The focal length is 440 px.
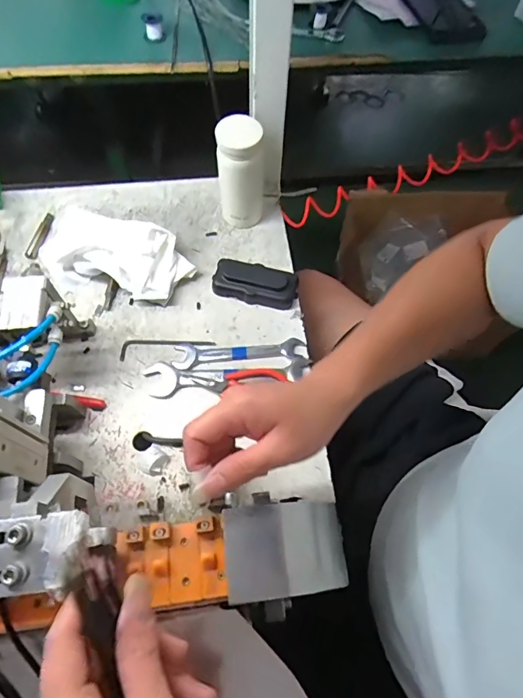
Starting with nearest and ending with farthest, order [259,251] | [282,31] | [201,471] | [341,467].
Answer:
[201,471] < [282,31] < [341,467] < [259,251]

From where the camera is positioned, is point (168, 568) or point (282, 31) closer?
point (168, 568)

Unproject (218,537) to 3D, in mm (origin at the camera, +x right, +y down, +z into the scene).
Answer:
(-32, 138, 323)

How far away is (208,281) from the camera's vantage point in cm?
57.4

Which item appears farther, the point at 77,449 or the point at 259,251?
the point at 259,251

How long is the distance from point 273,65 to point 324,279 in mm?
332

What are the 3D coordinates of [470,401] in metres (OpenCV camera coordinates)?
(0.286, 0.072, 0.602)

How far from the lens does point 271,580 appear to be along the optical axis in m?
0.301

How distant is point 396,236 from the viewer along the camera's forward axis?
1.171m

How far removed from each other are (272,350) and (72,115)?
4.983 ft

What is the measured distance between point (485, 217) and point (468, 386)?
2.810ft

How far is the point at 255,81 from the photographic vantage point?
0.495 meters

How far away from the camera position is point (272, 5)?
41.9 centimetres

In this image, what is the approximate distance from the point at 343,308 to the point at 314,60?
0.340 meters

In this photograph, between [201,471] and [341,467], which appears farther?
[341,467]

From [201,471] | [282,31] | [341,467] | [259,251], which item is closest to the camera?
[201,471]

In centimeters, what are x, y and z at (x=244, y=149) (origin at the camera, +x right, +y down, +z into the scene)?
(-1.9, -22.9, 50.5)

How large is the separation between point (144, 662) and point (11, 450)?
0.604ft

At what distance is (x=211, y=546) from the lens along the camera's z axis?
0.318 meters

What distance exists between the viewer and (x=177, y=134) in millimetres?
1291

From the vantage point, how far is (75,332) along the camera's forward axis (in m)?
0.529

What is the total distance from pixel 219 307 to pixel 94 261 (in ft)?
0.540

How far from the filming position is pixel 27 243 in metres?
0.585
